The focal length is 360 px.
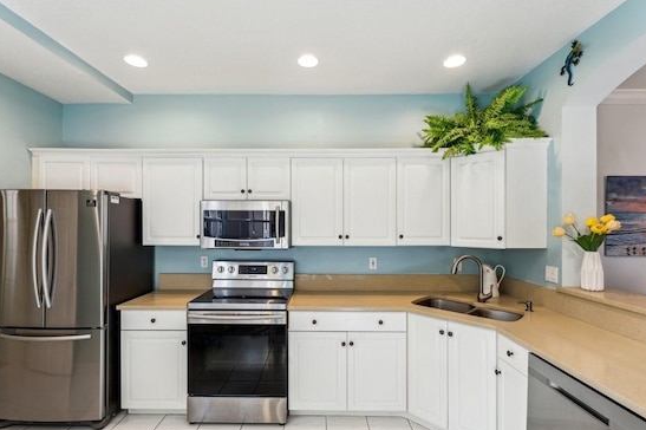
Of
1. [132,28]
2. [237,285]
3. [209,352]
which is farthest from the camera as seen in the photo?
[237,285]

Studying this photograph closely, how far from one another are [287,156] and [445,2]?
162 centimetres

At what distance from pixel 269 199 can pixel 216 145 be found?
0.83 meters

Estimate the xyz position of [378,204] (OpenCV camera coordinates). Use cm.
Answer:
(48, -8, 314)

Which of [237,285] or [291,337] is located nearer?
[291,337]

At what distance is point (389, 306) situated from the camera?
9.19 feet

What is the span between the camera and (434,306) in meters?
3.12

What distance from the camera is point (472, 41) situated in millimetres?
2487

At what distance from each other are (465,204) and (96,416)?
128 inches

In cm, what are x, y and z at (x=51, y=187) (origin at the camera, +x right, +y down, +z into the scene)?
(-236, -24, 310)

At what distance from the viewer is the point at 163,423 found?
8.87 ft

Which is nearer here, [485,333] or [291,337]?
[485,333]

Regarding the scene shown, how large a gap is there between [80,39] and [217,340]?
230 cm

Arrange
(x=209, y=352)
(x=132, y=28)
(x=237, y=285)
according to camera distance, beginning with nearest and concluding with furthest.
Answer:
(x=132, y=28) → (x=209, y=352) → (x=237, y=285)

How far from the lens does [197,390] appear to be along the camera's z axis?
270 centimetres

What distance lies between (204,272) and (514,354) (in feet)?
8.57

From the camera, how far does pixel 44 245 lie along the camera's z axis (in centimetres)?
258

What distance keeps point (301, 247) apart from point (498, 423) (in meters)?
2.01

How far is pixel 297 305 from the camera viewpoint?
2.79m

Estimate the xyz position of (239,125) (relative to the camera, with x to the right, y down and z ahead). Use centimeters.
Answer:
(-81, -85, 347)

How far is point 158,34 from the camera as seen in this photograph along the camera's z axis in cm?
235

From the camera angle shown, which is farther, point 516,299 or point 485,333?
point 516,299

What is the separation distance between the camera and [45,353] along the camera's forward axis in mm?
2571
